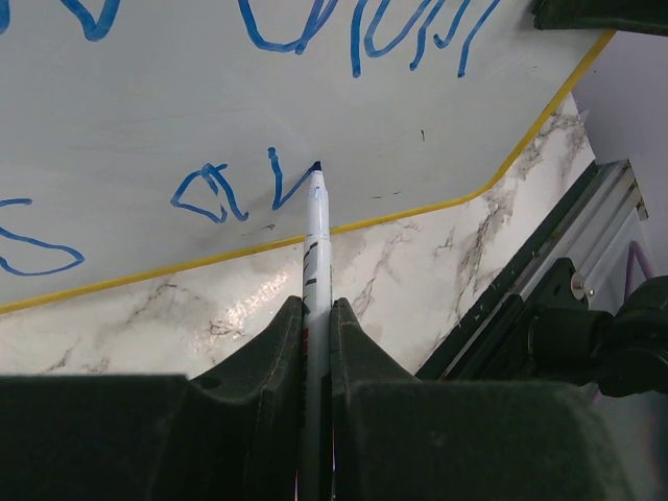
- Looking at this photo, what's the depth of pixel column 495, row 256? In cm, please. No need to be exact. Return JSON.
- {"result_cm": 37}
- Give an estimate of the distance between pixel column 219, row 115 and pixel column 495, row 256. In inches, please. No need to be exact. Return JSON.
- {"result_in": 12}
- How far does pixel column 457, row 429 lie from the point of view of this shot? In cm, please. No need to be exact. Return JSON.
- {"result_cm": 3}
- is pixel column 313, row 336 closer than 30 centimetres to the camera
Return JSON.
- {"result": true}
